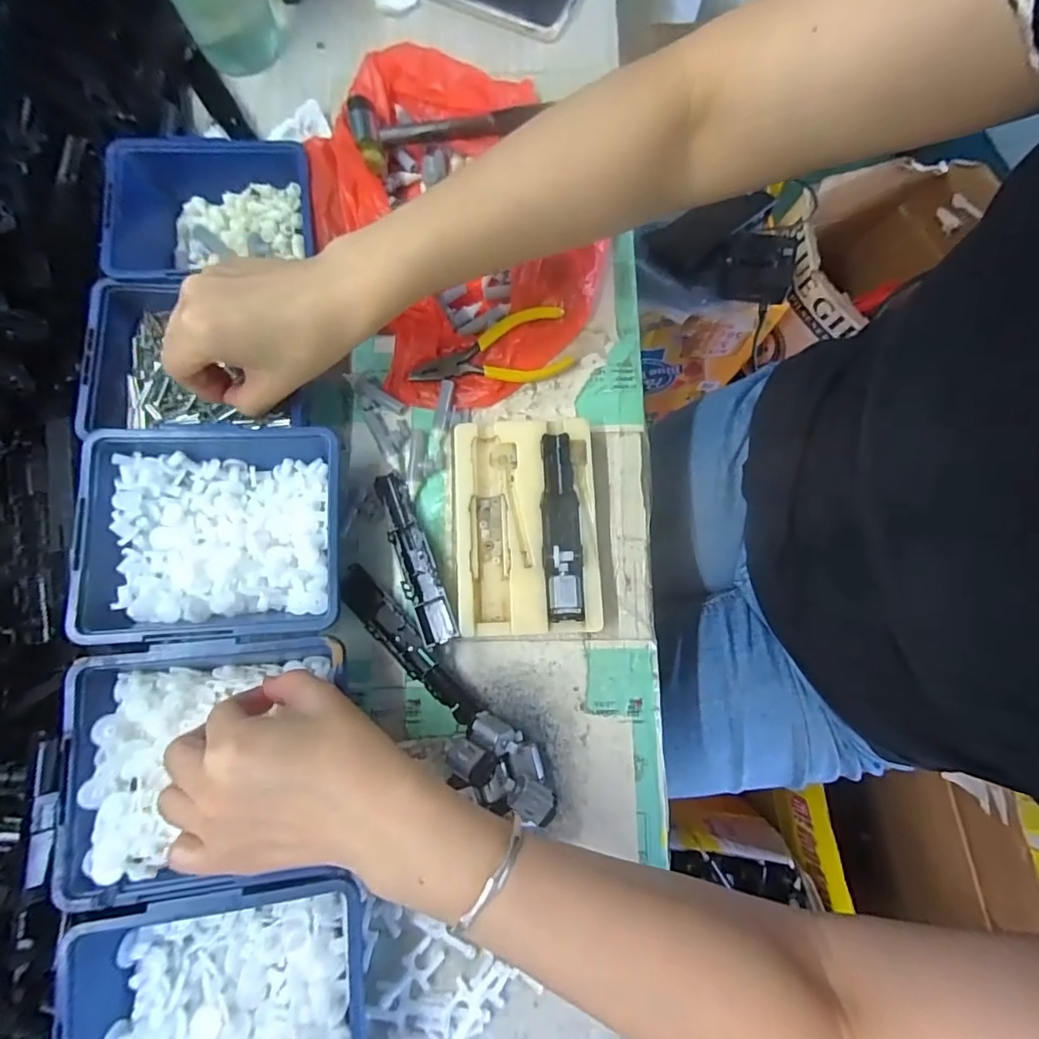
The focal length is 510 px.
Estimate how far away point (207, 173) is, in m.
0.329
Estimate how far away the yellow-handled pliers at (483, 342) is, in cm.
36.0
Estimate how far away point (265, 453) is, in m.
0.286
